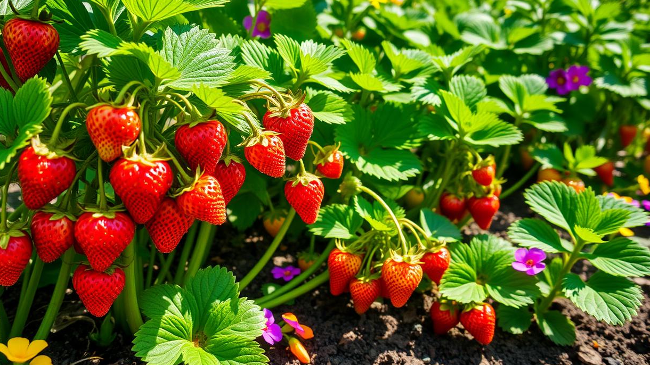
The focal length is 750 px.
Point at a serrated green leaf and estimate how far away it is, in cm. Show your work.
Location: (604, 296)
Edges: (562, 284), (639, 306)
Apparent span = √((639 − 562)² + (306 − 284)²) = 80 px
Physical span ≈ 6.1 cm
Depth = focal length × physical span ÷ apparent span = 750 × 6.1 ÷ 80 = 57.2 cm
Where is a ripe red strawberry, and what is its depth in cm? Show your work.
Location: (141, 184)
Edges: (139, 155), (144, 222)
Apparent span = √((144 − 139)² + (222 − 155)²) = 67 px
Physical span ≈ 3.6 cm
Depth = focal length × physical span ÷ apparent span = 750 × 3.6 ÷ 67 = 40.3 cm
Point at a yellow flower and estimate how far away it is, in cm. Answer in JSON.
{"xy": [26, 352], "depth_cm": 46.3}
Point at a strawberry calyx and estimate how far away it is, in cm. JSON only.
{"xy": [2, 234], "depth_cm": 42.5}
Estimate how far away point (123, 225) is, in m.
0.422
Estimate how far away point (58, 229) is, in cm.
41.9
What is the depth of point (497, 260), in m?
0.609
